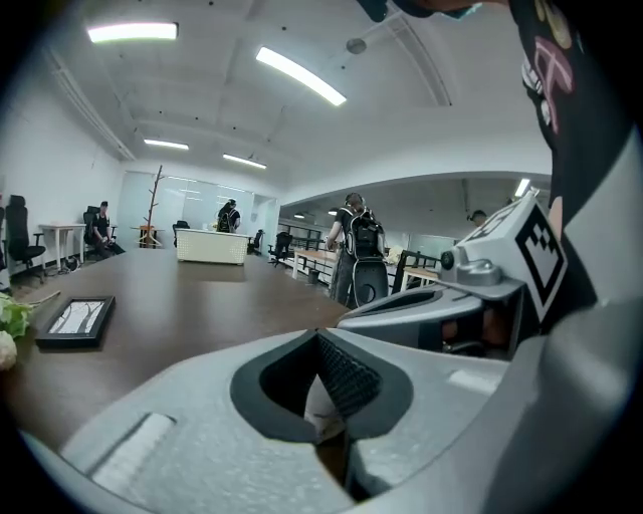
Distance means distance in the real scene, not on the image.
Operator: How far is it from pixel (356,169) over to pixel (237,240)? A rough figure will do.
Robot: Approximately 288 cm.
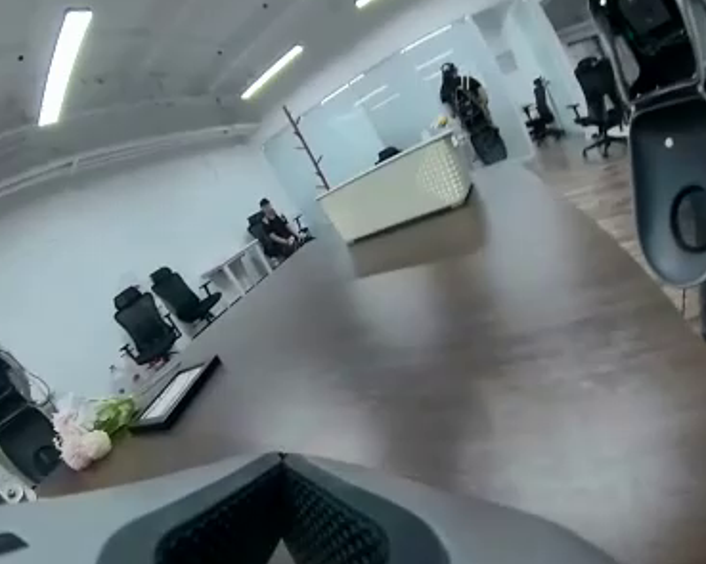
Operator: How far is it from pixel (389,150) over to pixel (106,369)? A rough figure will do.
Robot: Approximately 491 cm.
